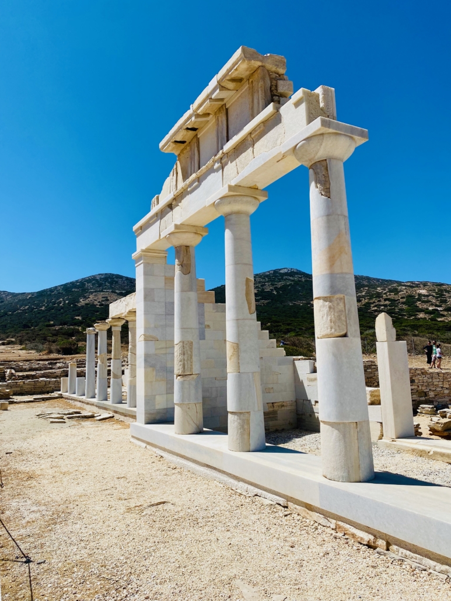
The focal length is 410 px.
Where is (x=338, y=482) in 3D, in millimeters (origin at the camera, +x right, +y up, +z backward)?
(1322, -2129, -4805)

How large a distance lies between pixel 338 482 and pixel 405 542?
1.00m

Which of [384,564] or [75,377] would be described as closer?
[384,564]

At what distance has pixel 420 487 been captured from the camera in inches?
180

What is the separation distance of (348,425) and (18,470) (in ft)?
22.2

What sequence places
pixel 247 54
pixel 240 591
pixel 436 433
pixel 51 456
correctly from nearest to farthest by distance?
pixel 240 591 → pixel 247 54 → pixel 51 456 → pixel 436 433

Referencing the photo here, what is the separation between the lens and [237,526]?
501 cm

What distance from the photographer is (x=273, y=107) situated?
6.23 m

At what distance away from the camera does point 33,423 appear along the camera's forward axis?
14.7 m

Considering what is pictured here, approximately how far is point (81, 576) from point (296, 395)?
968 cm

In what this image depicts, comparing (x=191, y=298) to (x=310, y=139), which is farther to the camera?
(x=191, y=298)

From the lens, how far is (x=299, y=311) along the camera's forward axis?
56.1 meters

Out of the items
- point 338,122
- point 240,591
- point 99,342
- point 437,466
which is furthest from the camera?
point 99,342

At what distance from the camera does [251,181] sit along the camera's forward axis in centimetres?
702

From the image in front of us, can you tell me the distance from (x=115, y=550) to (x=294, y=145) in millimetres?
5382

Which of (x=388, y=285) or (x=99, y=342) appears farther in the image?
(x=388, y=285)

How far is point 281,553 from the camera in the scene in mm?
4242

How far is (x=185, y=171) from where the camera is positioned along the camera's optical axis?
929cm

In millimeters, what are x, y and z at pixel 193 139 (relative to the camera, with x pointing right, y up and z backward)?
(-696, 3485, -8922)

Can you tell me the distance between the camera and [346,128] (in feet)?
17.6

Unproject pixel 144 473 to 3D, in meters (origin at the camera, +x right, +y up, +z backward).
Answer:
(-1.50, -3.22, -7.65)

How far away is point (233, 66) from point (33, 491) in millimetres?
7743

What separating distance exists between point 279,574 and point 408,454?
599cm
